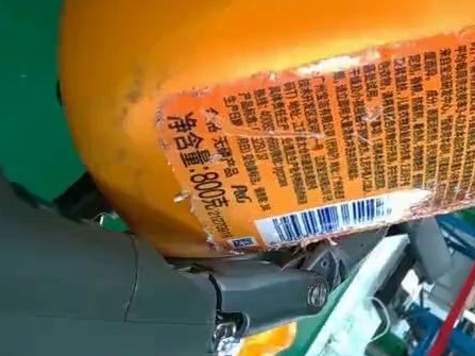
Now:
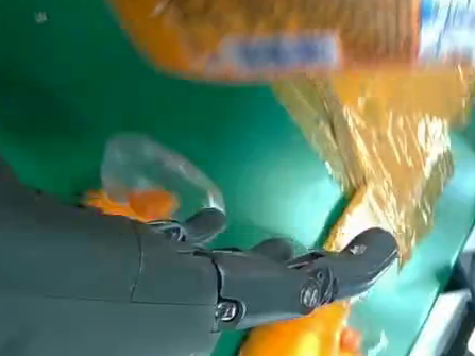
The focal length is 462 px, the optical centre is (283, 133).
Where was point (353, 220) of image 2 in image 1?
hidden
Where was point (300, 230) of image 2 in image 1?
hidden
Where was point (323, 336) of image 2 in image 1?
hidden
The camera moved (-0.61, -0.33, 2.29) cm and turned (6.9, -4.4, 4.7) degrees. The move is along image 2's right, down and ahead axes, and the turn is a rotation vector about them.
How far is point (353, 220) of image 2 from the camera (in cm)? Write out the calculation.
Match in image 1: hidden, so can't triangulate
Estimated depth ≈ 47.2 cm
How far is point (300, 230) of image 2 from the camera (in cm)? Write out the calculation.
Match in image 1: hidden, so can't triangulate
Estimated depth ≈ 42.3 cm
